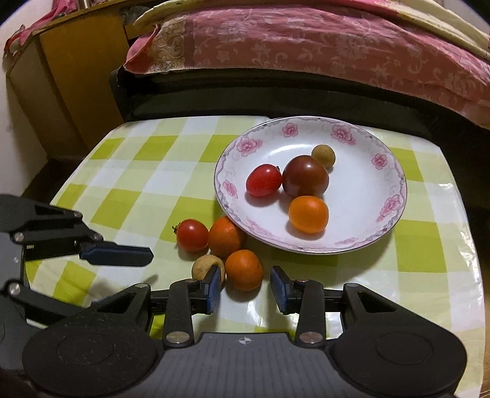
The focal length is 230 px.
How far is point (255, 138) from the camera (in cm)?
25.2
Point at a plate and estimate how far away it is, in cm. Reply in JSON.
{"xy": [364, 197], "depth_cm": 20.0}
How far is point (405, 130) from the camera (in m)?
0.252
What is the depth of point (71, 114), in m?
0.519
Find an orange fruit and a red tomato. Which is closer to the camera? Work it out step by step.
Orange fruit: at (244, 268), depth ≈ 14.3 cm
Red tomato: at (264, 180), depth ≈ 20.4 cm
Comparison: 14.3 < 20.4
Closer: orange fruit
